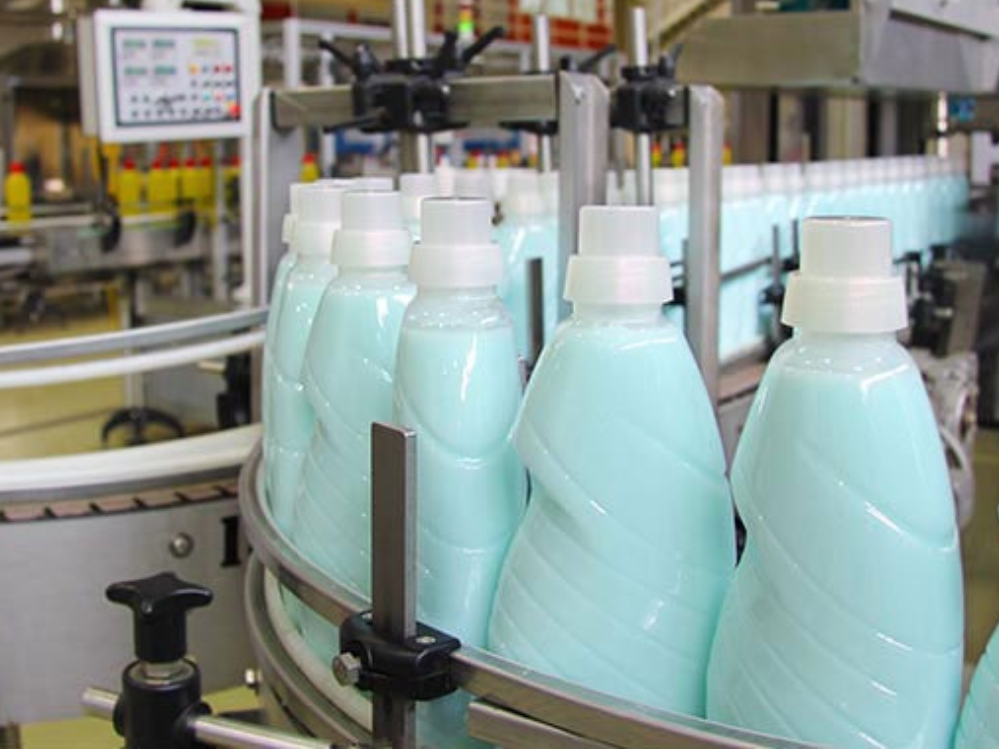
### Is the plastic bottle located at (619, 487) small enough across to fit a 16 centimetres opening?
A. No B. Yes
B

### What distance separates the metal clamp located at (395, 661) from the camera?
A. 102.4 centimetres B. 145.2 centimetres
A

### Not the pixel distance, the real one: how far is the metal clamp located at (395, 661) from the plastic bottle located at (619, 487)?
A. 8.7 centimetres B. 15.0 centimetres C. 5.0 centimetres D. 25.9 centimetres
B

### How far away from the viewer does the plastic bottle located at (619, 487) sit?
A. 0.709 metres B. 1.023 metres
B

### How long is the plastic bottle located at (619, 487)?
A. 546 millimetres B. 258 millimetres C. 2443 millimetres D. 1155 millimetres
B

